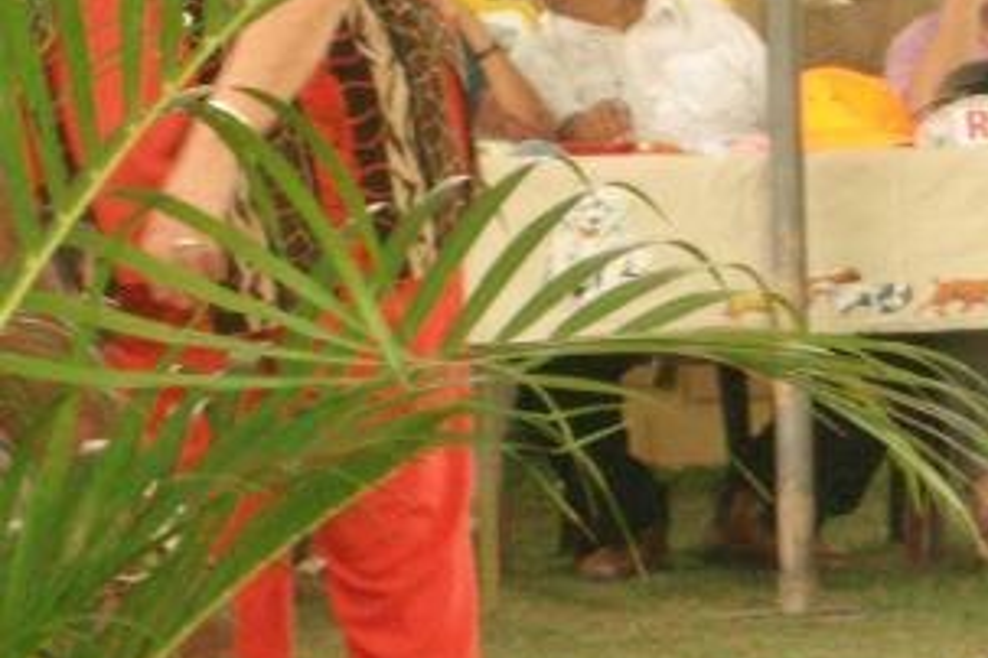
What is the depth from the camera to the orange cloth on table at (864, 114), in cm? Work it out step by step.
Opposite edges: (800, 123), (913, 123)
Actual size across the line of sight ≈ 28.4 cm
Size in pixels = 913 − 800 = 113 px
Focal length ≈ 3840 px
Distance = focal length × actual size ÷ size in pixels = 3840 × 28.4 ÷ 113 = 965.1 cm
